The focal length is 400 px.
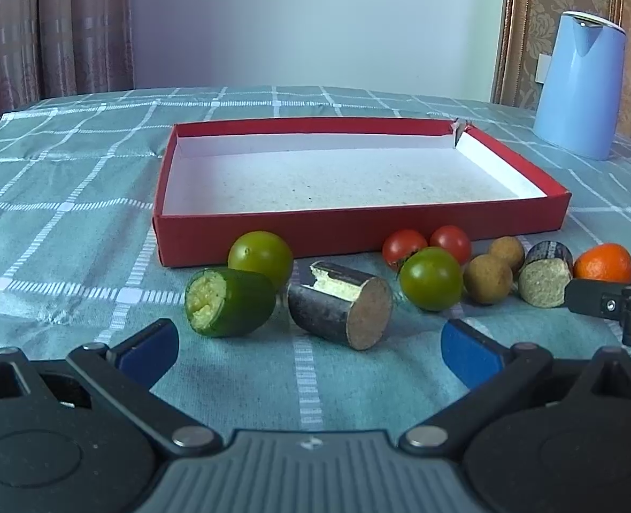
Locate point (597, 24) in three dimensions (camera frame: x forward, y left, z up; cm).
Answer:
(41.5, -43.6, 34.1)

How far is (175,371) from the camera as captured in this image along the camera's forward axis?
0.508ft

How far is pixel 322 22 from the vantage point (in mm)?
1071

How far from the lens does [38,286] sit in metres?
0.19

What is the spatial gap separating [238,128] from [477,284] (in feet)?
0.88

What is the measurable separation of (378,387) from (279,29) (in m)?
1.22

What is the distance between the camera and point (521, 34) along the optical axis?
892 mm

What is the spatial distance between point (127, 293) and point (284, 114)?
0.40m

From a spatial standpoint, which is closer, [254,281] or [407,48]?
[254,281]

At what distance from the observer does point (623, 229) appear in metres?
0.31

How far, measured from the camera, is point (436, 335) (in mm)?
183

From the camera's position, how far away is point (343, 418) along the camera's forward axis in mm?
142

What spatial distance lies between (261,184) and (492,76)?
1076 millimetres

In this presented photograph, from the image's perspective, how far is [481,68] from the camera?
3.485 ft

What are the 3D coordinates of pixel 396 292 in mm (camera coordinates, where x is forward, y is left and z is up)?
(224, -46, -21)

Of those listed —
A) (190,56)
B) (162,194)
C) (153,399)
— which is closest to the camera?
(153,399)

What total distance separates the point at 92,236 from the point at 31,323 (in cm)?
9.2

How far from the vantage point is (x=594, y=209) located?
34.5 centimetres

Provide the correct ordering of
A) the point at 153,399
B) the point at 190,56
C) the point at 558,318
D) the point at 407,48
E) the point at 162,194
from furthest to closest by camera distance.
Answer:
the point at 190,56 > the point at 407,48 > the point at 162,194 > the point at 558,318 > the point at 153,399

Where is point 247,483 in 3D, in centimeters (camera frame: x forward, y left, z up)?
(5.2, 1.0, -3.4)

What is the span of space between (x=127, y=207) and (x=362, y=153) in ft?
0.77

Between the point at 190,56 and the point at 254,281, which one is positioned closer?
the point at 254,281

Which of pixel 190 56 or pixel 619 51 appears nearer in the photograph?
pixel 619 51
